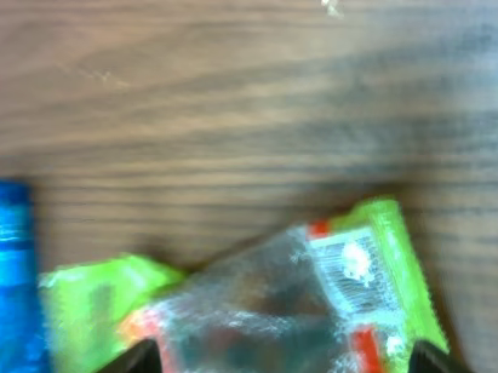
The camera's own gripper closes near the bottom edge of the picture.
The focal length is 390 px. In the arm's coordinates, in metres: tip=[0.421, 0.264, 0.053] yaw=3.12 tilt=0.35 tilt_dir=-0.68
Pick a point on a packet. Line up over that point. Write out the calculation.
Packet: pixel (287, 328)
Going straight down, the gripper lands at: (314, 296)
Error right in the image: about -0.010 m
Error up in the image: about -0.014 m
Image right, in the arm's axes = (cos(yaw), sin(yaw)) = (cos(3.12), sin(3.12)) = (-1.000, 0.022)
Image up, in the arm's axes = (-sin(yaw), cos(yaw)) = (-0.022, -1.000)
Move = error right * image right + error up * image up = -0.010 * (-1.000, 0.022) + (-0.014) * (-0.022, -1.000) = (0.010, 0.014) m
Goal = tip + move = (0.421, 0.264) + (0.010, 0.014) = (0.431, 0.278) m
Distance to move = sqrt(0.010^2 + 0.014^2) = 0.017 m
Lined up to begin with (within 0.02 m)? 0.017 < 0.02, so yes
